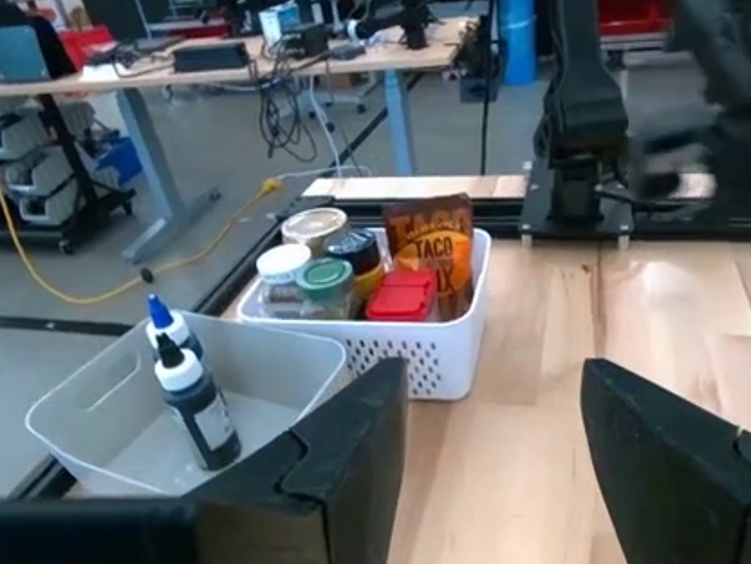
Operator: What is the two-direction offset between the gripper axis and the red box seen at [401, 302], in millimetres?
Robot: Go 45mm left and 110mm down.
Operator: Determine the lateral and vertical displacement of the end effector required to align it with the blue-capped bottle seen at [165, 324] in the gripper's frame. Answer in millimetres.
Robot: Shift 216mm left and 116mm down.
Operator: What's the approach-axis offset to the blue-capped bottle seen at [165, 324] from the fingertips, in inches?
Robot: 11.6in ahead.
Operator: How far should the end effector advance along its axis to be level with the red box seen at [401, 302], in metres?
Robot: It's 0.325m.
